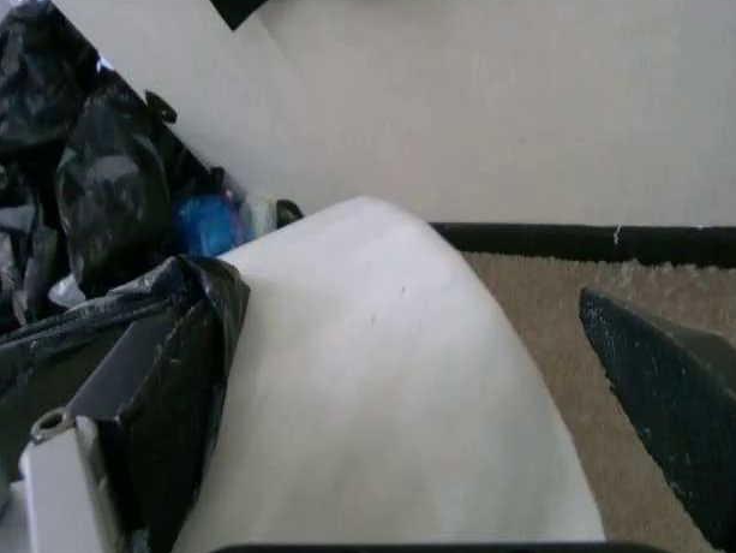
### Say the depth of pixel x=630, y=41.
32.7 cm

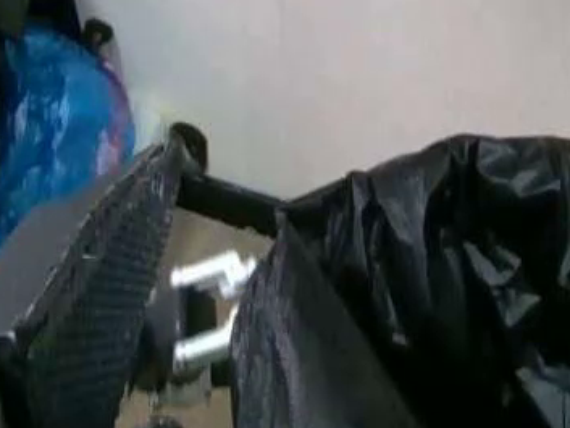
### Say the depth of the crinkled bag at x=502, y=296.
31.1 cm

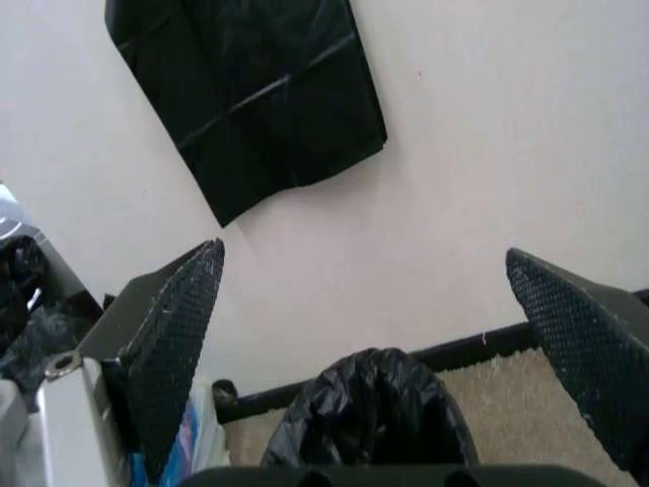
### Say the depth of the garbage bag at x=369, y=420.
41.3 cm

